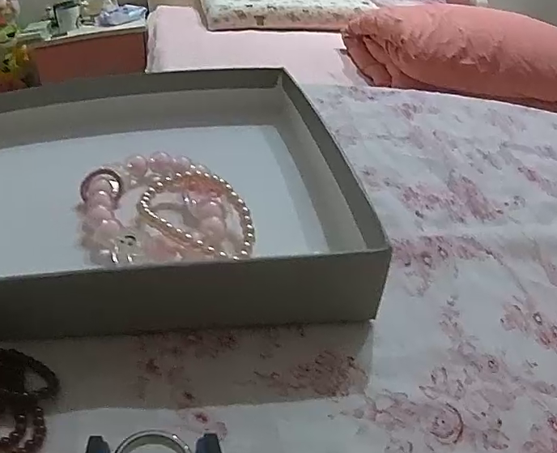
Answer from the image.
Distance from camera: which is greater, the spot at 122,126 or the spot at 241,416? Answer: the spot at 122,126
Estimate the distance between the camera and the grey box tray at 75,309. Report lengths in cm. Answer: 16.3 centimetres
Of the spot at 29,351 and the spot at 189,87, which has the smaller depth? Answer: the spot at 29,351
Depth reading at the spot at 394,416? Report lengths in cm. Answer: 15.9 centimetres
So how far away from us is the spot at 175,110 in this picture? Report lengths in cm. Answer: 33.1 centimetres
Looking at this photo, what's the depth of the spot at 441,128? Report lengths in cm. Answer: 36.4 centimetres
